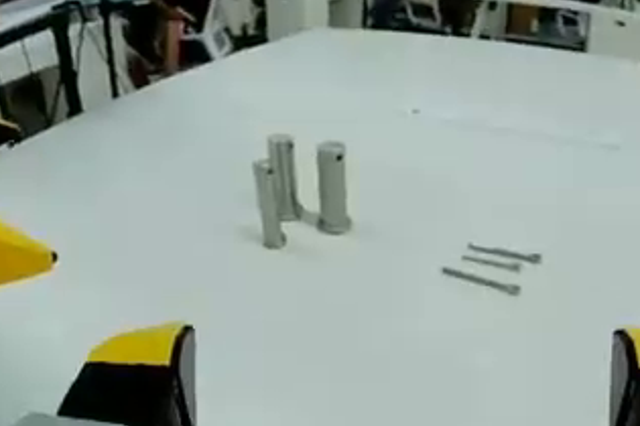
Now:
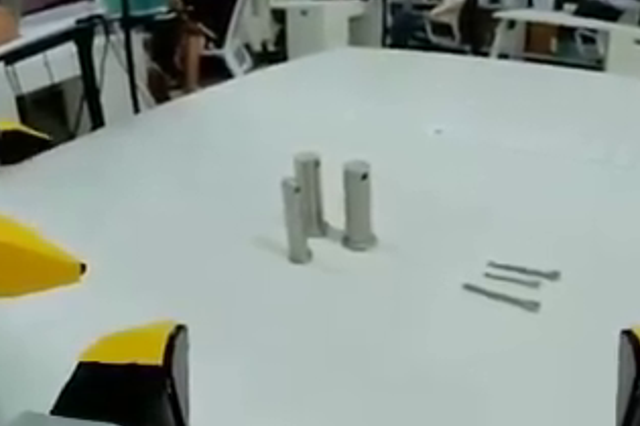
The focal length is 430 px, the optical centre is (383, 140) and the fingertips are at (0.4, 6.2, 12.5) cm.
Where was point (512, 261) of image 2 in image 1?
[492, 244]
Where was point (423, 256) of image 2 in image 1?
[401, 239]
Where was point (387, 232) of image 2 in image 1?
[362, 214]
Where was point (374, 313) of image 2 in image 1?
[351, 298]
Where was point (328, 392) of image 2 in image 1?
[304, 381]
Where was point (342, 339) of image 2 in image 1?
[318, 326]
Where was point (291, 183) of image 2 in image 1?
[264, 165]
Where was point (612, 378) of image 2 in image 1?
[605, 377]
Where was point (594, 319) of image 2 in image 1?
[575, 303]
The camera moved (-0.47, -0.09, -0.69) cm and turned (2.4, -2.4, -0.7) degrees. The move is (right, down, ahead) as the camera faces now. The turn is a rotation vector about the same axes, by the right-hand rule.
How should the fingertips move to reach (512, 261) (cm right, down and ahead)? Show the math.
In image 1: (492, 244)
Lens distortion: small
With the camera's turn undone = (492, 244) rotated by (-2.4, 2.4, 0.7) degrees = (511, 266)
Shift in y = 266 − 261 = 5 px, too small to triangulate
Estimated depth ≈ 29.4 cm
Right of the camera ≈ 9.3 cm
Down from the camera ≈ 8.8 cm
From the fingertips = (right, down, depth) − fingertips = (9.3, 8.8, 29.4) − (0.4, 6.2, 12.5) = (8.9, 2.6, 16.9) cm
Is that point where the fingertips would close? no
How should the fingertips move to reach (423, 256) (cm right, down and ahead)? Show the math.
In image 1: (401, 239)
Lens distortion: small
With the camera's turn undone = (401, 239) rotated by (-2.4, 2.4, 0.7) degrees = (418, 259)
Shift in x = 418 − 423 = -5 px, too small to triangulate
Estimated depth ≈ 30.2 cm
Right of the camera ≈ 2.9 cm
Down from the camera ≈ 8.4 cm
From the fingertips = (right, down, depth) − fingertips = (2.9, 8.4, 30.2) − (0.4, 6.2, 12.5) = (2.5, 2.2, 17.7) cm
Is that point where the fingertips would close? no
